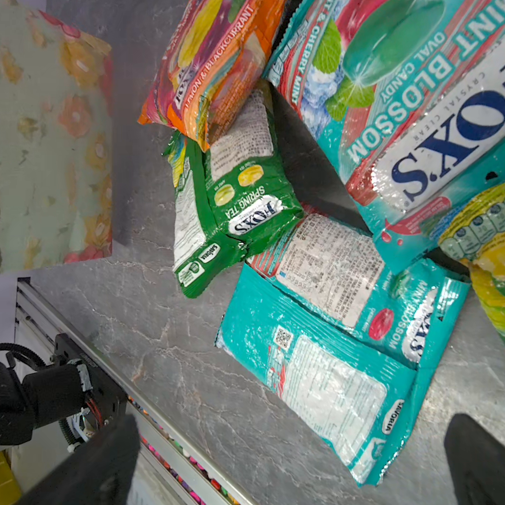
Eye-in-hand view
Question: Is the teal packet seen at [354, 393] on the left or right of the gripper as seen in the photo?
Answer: right

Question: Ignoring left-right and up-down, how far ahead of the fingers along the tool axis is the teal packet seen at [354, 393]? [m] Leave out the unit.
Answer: 0.068

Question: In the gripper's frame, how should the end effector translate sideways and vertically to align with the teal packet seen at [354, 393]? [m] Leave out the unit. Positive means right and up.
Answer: (0.037, -0.062)

